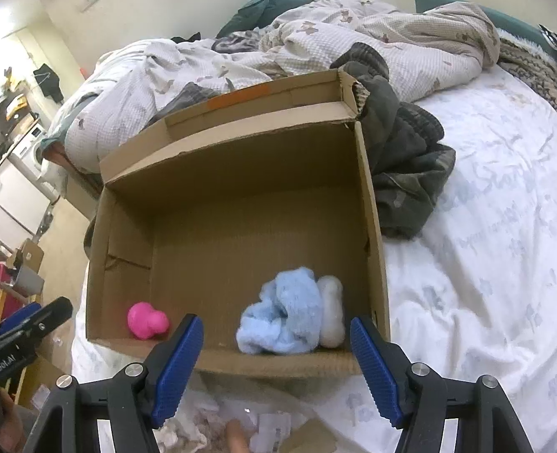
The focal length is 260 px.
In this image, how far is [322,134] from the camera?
0.203 metres

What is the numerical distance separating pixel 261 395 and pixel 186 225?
228 mm

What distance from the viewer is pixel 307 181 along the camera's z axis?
0.276 meters

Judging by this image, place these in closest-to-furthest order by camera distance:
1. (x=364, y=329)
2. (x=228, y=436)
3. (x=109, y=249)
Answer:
1. (x=364, y=329)
2. (x=228, y=436)
3. (x=109, y=249)

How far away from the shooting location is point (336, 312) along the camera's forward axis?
20.4 centimetres

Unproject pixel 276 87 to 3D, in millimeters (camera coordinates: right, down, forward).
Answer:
(-3, -205, 338)

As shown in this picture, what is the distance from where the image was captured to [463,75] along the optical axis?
43.7 cm

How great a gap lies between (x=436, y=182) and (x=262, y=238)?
0.671ft

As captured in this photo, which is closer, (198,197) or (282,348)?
(282,348)

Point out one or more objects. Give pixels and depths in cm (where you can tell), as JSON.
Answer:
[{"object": "fluffy light-blue plush", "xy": [281, 312]}, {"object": "pink rubbery toy", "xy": [146, 320], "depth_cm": 25.8}, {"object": "open brown cardboard box", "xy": [373, 230], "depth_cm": 16.8}]

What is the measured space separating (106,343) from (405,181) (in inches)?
13.62

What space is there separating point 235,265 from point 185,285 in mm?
71

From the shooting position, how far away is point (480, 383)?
5.5 centimetres

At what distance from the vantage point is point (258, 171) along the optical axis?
0.851ft

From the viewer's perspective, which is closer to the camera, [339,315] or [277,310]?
[339,315]

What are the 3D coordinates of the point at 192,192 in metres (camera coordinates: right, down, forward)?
(-0.102, -0.042, 0.294)

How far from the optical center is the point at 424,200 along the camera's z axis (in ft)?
0.810

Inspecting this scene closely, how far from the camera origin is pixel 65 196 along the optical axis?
0.700 m
